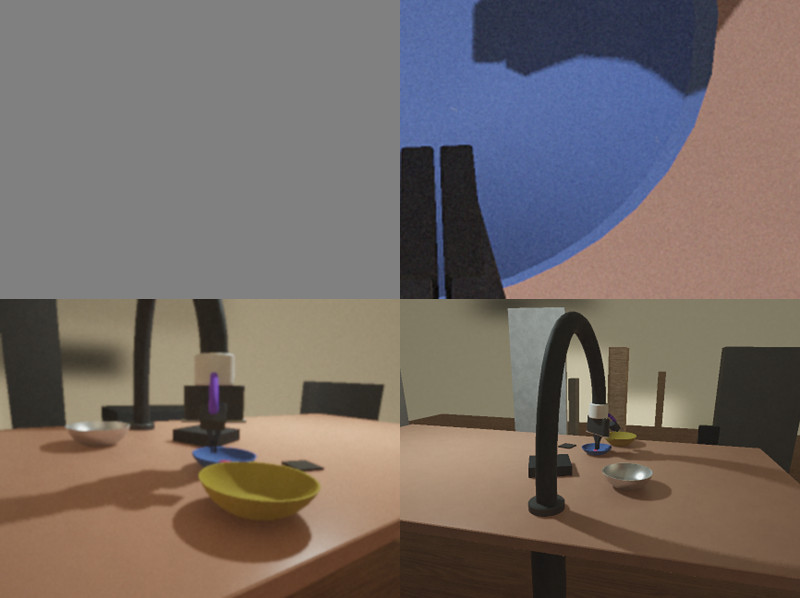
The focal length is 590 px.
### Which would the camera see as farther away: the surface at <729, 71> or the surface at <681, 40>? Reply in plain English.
I think the surface at <729, 71>.

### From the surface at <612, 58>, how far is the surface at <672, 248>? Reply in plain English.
I'd say 3 in.

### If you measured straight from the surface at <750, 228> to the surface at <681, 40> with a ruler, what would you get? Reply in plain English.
4 in

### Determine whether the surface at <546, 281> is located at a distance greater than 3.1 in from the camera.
Yep

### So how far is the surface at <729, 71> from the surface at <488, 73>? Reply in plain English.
They're about 2 in apart.

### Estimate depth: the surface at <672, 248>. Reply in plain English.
7 in from the camera.

